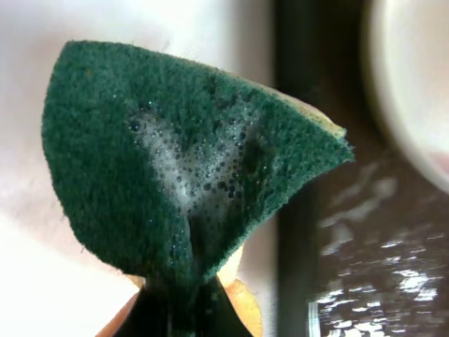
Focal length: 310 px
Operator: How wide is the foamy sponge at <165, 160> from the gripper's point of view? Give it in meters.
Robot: 0.068 m
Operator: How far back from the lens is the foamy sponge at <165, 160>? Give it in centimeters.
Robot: 8.2 cm
